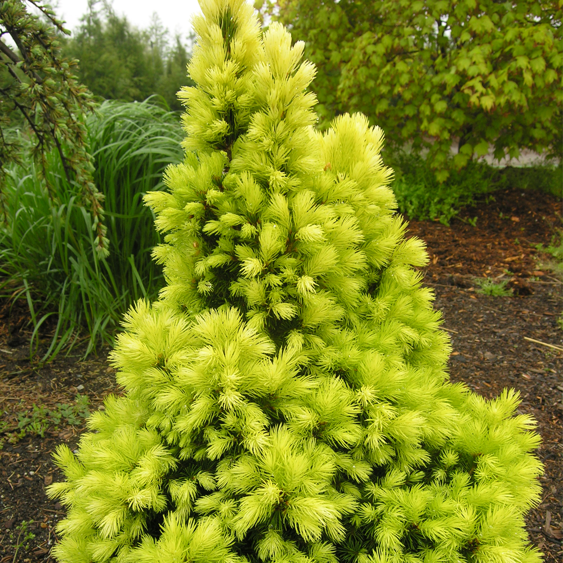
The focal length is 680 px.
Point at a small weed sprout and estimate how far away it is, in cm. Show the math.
Location: (492, 287)
Edge pixels: (474, 283), (512, 291)
Size in pixels = √((512 - 474)² + (291 - 283)²) = 39 px
Actual size ≈ 13.0 cm
Depth = focal length × actual size / size in pixels = 680 × 13.0 / 39 = 226.7 cm
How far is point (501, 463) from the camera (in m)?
1.326
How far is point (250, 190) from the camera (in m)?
1.283
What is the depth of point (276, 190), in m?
1.292
